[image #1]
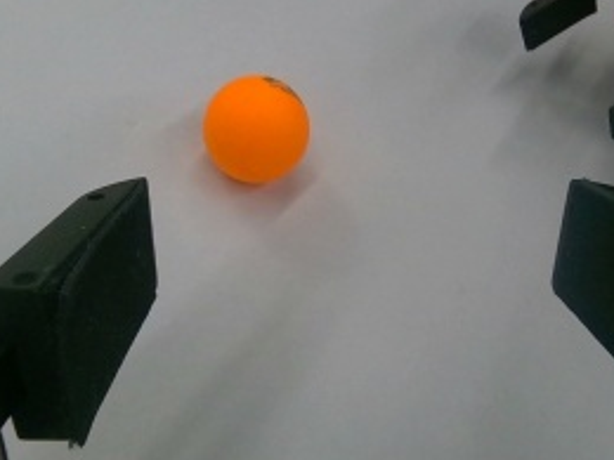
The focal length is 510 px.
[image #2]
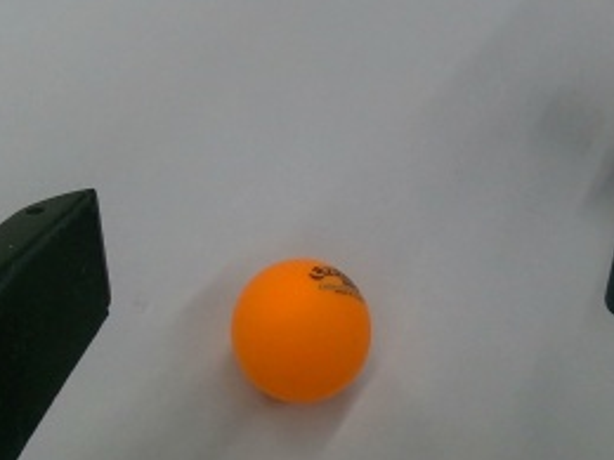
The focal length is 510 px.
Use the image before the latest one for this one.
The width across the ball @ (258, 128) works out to 4 centimetres.
